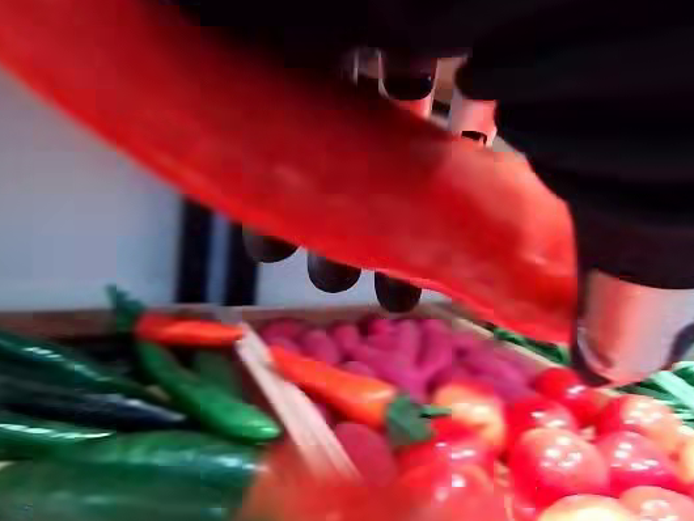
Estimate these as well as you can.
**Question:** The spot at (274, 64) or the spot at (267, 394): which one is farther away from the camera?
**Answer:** The spot at (267, 394)

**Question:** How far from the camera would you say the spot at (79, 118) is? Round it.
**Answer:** About 12 cm

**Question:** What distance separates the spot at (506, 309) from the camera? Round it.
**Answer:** About 11 cm

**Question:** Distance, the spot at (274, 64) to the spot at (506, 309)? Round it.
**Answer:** About 9 cm

